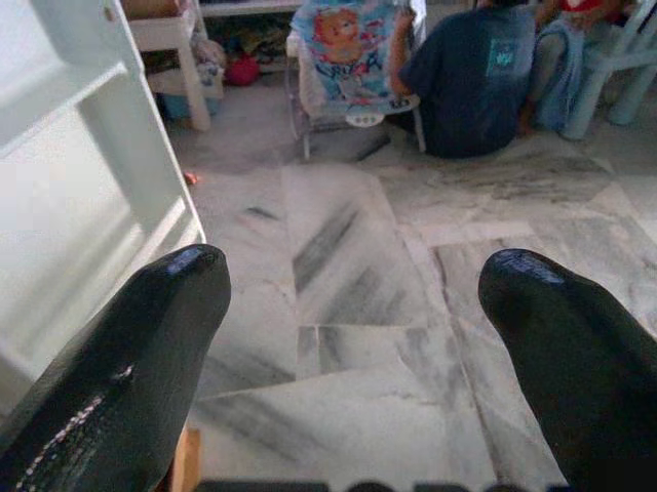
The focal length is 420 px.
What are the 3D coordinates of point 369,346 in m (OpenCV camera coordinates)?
(0.083, 0.222, 0.926)

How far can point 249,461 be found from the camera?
772 millimetres

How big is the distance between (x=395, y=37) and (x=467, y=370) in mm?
1080

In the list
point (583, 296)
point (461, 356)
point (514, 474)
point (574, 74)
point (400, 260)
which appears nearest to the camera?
point (583, 296)

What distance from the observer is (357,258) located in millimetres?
1106

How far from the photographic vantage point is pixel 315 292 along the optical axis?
1031 mm

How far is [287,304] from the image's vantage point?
3.308 ft

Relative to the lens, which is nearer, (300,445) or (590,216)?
(300,445)

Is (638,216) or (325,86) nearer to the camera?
(638,216)

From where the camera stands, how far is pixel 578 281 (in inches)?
3.10

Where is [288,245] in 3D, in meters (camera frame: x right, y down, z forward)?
(-0.116, -0.005, 1.145)

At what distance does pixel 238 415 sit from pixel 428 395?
1.266ft

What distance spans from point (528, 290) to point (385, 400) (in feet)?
2.697

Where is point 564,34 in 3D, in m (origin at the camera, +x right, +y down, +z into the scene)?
(0.733, -0.674, 1.300)

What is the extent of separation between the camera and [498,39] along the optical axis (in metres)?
1.158

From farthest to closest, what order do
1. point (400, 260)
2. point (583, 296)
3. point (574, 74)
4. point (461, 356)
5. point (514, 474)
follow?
1. point (574, 74)
2. point (400, 260)
3. point (461, 356)
4. point (514, 474)
5. point (583, 296)

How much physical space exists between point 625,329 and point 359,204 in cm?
120.1

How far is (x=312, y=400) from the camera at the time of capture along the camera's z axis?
0.848 meters

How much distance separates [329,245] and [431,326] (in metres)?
0.353

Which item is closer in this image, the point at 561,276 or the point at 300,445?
the point at 561,276

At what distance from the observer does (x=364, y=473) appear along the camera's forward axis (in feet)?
2.484

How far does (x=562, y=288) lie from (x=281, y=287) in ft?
3.236

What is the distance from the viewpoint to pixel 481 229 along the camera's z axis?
1.176 metres
